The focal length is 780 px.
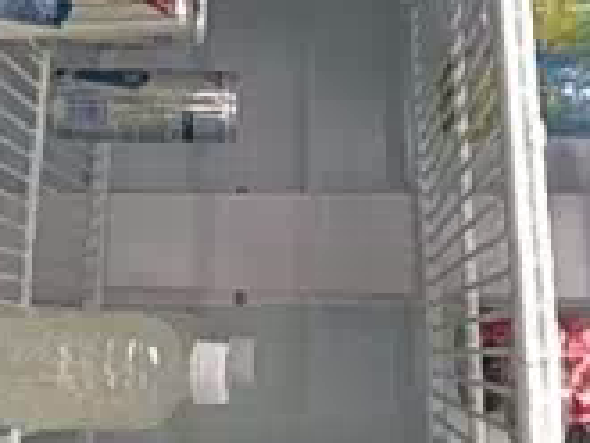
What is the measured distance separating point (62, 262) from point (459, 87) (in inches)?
14.49

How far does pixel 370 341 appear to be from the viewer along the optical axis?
675 millimetres

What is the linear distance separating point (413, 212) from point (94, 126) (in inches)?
11.10

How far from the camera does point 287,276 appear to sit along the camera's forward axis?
2.205ft

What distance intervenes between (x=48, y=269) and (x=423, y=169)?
33.1 cm

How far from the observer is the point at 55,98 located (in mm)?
521

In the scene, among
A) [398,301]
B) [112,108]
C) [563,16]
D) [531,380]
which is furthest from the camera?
[398,301]

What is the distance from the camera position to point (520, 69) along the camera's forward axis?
0.332m

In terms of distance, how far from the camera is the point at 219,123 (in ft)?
1.756

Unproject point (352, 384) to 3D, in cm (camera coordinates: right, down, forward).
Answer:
(4.4, 13.3, 67.2)

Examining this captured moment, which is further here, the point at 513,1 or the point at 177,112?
the point at 177,112

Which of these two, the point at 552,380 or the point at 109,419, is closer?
the point at 552,380

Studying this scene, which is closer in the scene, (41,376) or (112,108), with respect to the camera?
(41,376)

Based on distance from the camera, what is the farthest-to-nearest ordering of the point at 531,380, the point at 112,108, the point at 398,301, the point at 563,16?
the point at 398,301, the point at 112,108, the point at 563,16, the point at 531,380

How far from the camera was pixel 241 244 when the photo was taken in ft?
2.220

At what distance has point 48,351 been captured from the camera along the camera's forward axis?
0.379m

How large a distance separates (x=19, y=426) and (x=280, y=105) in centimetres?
40.4

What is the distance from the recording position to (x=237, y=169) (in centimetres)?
70.2

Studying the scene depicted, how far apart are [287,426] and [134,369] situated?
1.028 ft

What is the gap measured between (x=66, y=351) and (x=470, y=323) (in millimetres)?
236

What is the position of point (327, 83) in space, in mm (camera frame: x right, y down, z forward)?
(27, -125, 709)

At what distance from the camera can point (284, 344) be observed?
677mm

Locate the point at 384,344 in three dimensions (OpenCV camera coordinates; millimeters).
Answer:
(70, 101, 675)
